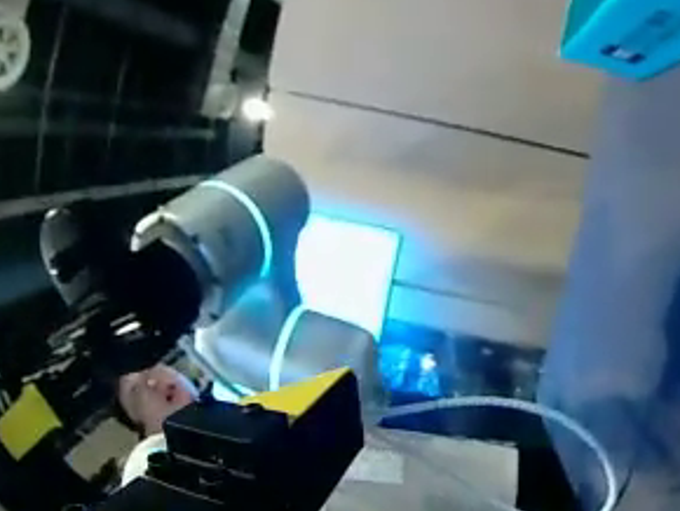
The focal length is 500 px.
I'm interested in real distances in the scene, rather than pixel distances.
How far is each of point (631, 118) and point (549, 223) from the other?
133.3 centimetres

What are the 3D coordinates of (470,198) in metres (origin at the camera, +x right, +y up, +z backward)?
(0.530, 0.235, -1.959)

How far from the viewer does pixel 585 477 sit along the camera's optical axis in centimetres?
59.6

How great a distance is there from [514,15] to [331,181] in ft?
3.34

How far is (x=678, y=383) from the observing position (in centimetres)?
39.2

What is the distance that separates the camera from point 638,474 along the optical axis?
43.9 centimetres

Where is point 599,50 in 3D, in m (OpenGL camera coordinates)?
(0.328, 0.274, -0.544)

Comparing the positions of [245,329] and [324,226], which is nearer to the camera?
[245,329]

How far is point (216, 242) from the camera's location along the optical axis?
377mm

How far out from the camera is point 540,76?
168.0 centimetres

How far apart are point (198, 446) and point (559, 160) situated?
6.461 ft

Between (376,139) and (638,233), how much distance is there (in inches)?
59.77

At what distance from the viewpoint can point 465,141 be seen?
1877 mm

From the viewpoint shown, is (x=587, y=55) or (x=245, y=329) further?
(x=587, y=55)

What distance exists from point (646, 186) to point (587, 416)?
0.35 metres

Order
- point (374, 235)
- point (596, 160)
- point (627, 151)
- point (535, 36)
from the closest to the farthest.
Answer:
point (627, 151), point (596, 160), point (535, 36), point (374, 235)

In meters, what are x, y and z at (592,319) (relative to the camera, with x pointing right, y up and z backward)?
(0.387, -0.109, -0.699)

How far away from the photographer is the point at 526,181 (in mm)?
1864

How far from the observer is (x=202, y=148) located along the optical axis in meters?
6.19

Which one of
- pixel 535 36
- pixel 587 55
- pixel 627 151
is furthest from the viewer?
pixel 535 36

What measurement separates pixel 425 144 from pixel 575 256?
3.871ft

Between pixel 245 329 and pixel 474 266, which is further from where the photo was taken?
pixel 474 266

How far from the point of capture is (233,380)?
1.508 feet
